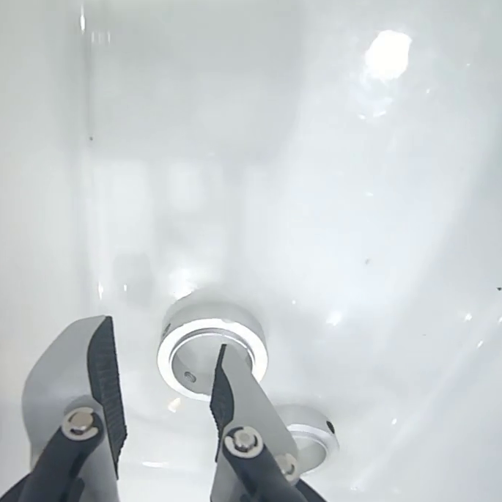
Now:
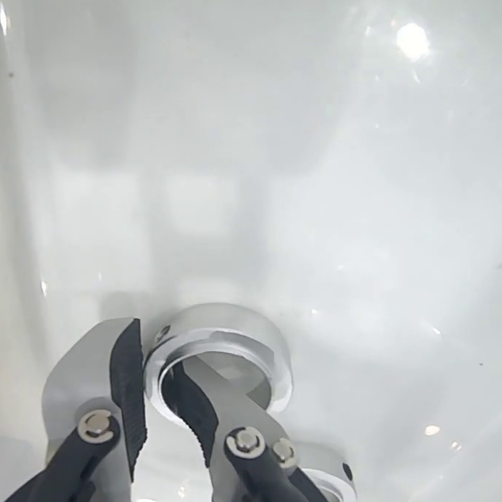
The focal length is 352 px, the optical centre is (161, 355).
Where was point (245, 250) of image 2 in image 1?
[227, 242]
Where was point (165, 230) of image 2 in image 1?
[166, 225]
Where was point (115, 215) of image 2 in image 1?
[127, 213]
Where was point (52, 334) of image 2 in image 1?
[68, 311]
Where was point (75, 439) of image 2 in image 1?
on the gripper
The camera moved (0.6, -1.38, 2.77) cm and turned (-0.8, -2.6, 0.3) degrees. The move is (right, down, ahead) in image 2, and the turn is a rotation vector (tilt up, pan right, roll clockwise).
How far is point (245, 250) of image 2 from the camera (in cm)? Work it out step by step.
In image 1: (227, 242)
Lens distortion: small
Corrected for the turn = (227, 242) rotated by (0.8, 2.6, -0.3) degrees = (243, 235)
Shift in y = 235 − 250 = -15 px
Pixels from centre = 235 − 355 = -120 px
Depth = (focal length × move down − pixels from centre × move ahead) / shift = (352 × (-1.38) − (-120) × 2.77) / (-15) = (-485.76 − (-332.4)) / (-15) = -153.36 / (-15) = 10.2 cm
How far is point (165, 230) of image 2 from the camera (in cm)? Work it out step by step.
In image 1: (166, 225)
Lens distortion: small
Corrected for the turn = (166, 225) rotated by (0.8, 2.6, -0.3) degrees = (181, 219)
Shift in x = 181 − 165 = 16 px
Pixels from centre = 181 − 161 = 20 px
Depth = (focal length × move right − pixels from centre × move ahead) / shift = (352 × 0.6 − 20 × 2.77) / 16 = (211.2 − 55.4) / 16 = 155.8 / 16 = 9.7 cm
